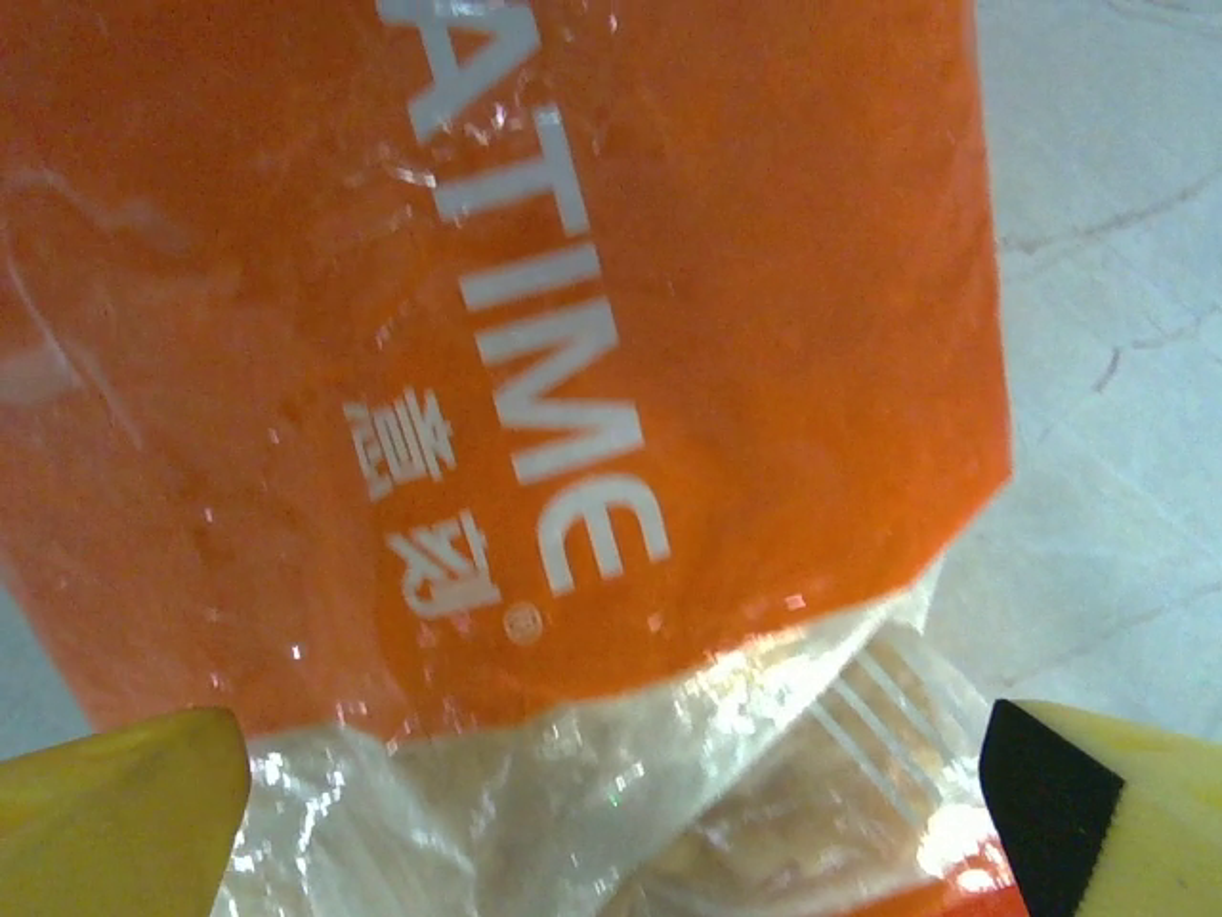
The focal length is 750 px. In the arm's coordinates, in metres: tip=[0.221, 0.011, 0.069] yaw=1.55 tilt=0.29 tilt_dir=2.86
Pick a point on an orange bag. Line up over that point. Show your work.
Orange bag: pixel (482, 362)
Going straight down, the gripper lands at: (609, 711)
Gap right in the image ≈ -0.015 m
Gap up in the image ≈ 0.048 m
Image right, in the arm's axes = (cos(yaw), sin(yaw)) = (cos(1.55), sin(1.55)) = (0.021, 1.000)
Image up, in the arm's axes = (-sin(yaw), cos(yaw)) = (-1.000, 0.021)
Move = gap right × image right + gap up × image up = -0.015 × (0.021, 1.000) + 0.048 × (-1.000, 0.021) = (-0.048, -0.014) m
Goal = tip + move = (0.221, 0.011) + (-0.048, -0.014) = (0.173, -0.003) m
Length of the move = √((-0.048)² + (-0.014)²) = 0.050 m
Lined up already (within 0.02 m)? 0.050 ≥ 0.02, so no
